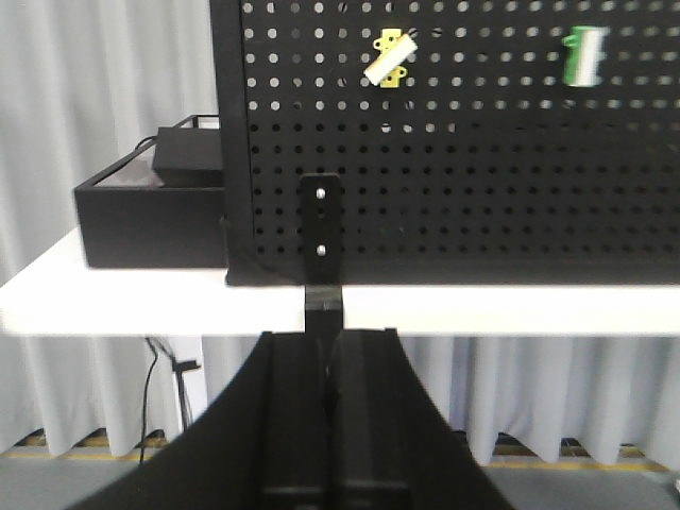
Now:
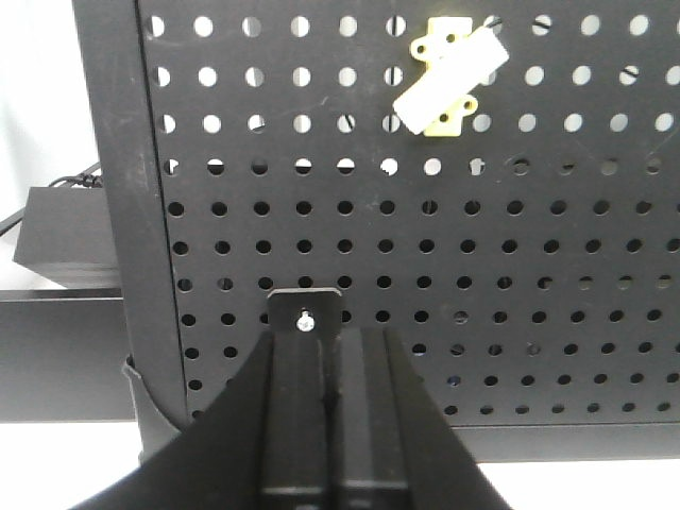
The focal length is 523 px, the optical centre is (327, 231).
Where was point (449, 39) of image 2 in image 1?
[390, 39]
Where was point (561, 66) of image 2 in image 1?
[448, 52]
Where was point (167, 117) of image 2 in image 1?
[252, 79]
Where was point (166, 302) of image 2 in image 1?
[246, 181]
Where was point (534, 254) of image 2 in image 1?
[442, 153]
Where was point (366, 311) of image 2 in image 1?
[353, 188]
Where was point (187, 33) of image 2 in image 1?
[264, 36]
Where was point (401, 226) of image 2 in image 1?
[371, 138]
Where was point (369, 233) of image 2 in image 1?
[354, 142]
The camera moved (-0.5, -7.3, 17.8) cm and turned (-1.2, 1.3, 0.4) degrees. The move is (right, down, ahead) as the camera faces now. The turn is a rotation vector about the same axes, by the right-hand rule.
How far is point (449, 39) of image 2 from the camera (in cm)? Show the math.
Match in image 1: (390, 39)
Lens distortion: small
Corrected for the turn = (390, 39) rotated by (1.2, -1.3, -0.4) degrees = (377, 27)
Shift in x = 377 - 449 = -72 px
Pixels from centre = 377 - 327 = 50 px
Depth = (focal length * move right - pixels from centre * move ahead) / shift = (523 * (-0.5) - 50 * 17.8) / (-72) = (-261.5 - 890) / (-72) = -1151.5 / (-72) = 16.0 cm
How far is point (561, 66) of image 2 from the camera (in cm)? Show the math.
Match in image 1: (448, 52)
Lens distortion: small
Corrected for the turn = (448, 52) rotated by (1.2, -1.3, -0.4) degrees = (435, 40)
Shift in x = 435 - 561 = -126 px
Pixels from centre = 435 - 327 = 108 px
Depth = (focal length * move right - pixels from centre * move ahead) / shift = (523 * (-0.5) - 108 * 17.8) / (-126) = (-261.5 - 1922.4) / (-126) = -2183.9 / (-126) = 17.3 cm
